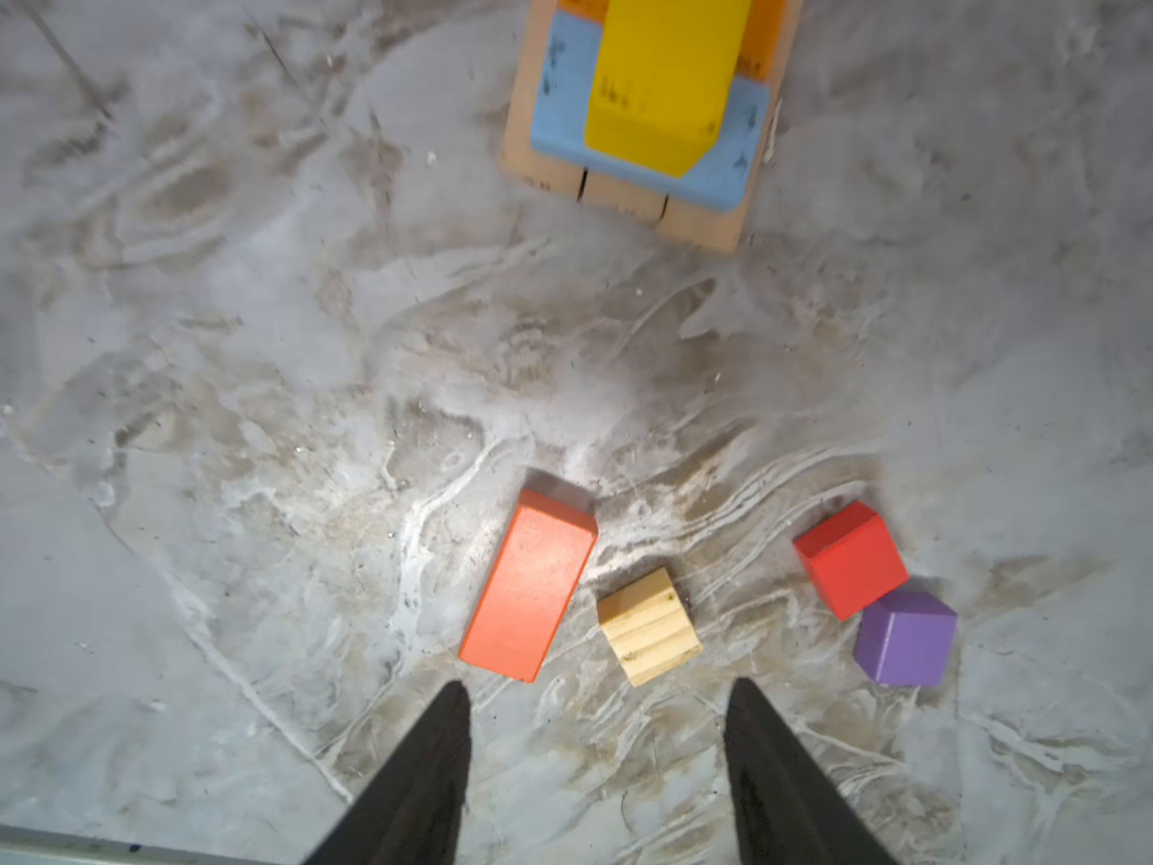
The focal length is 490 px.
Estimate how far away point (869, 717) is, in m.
0.22
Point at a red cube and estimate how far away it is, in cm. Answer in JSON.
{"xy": [851, 557], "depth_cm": 18.0}
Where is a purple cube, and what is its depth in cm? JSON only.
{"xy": [903, 637], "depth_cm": 19.1}
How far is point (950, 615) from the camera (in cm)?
19.1
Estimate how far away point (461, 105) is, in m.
0.15
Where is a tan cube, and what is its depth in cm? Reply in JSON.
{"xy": [648, 626], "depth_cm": 18.0}
